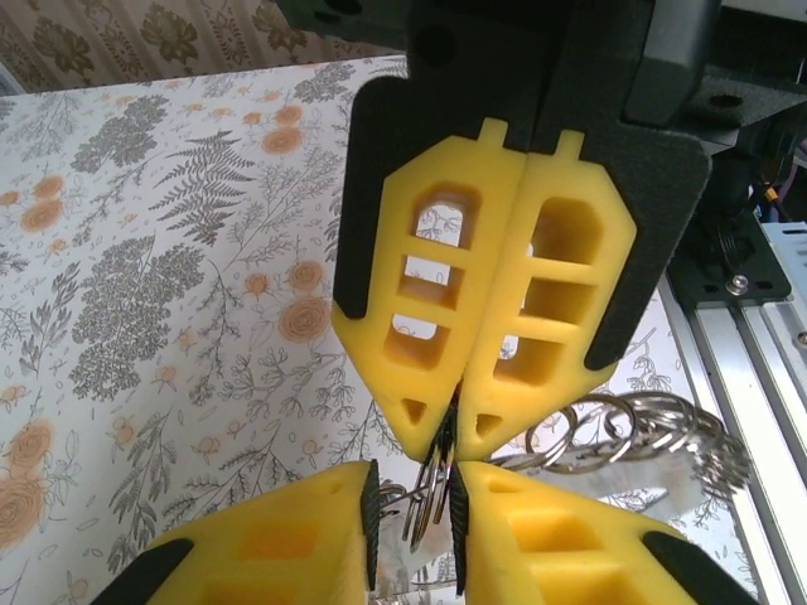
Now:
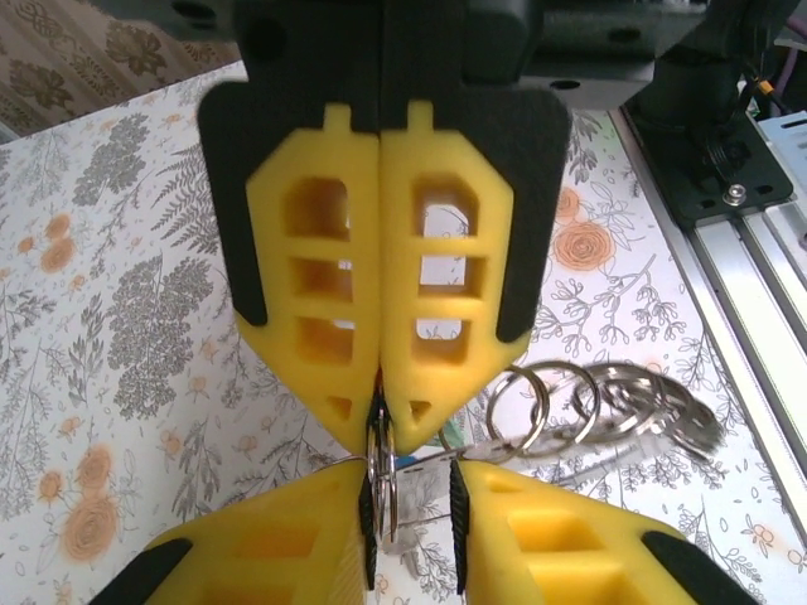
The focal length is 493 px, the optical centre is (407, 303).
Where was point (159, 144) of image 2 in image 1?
[175, 128]
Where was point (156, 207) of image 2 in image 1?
[159, 188]
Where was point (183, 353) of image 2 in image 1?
[157, 339]
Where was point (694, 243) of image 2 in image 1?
[692, 324]
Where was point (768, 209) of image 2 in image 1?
[766, 305]
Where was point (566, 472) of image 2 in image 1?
hidden
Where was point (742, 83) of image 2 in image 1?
[752, 186]
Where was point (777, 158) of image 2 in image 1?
[778, 258]
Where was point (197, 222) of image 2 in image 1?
[199, 211]
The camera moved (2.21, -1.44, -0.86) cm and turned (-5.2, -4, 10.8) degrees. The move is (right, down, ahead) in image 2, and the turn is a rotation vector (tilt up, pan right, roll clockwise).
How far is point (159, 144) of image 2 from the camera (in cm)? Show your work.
In image 1: (175, 128)
Lens distortion: small
Corrected for the turn = (175, 128) rotated by (5.2, 4, -10.8) degrees = (176, 127)
Parallax in x = 176 - 159 = 17 px
Pixels from centre = 176 - 407 = -231 px
Depth = (focal length * move right - pixels from centre * move ahead) / parallax = (493 * 2.21 - (-231) * (-0.86)) / 17 = (1089.53 - 198.66) / 17 = 890.87 / 17 = 52.4 cm
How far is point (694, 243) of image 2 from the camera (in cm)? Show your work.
In image 1: (692, 324)
Lens distortion: small
Corrected for the turn = (692, 324) rotated by (5.2, 4, -10.8) degrees = (736, 220)
Parallax in x = 736 - 694 = 42 px
Pixels from centre = 736 - 407 = 329 px
Depth = (focal length * move right - pixels from centre * move ahead) / parallax = (493 * 2.21 - 329 * (-0.86)) / 42 = (1089.53 - (-282.94)) / 42 = 1372.47 / 42 = 32.7 cm
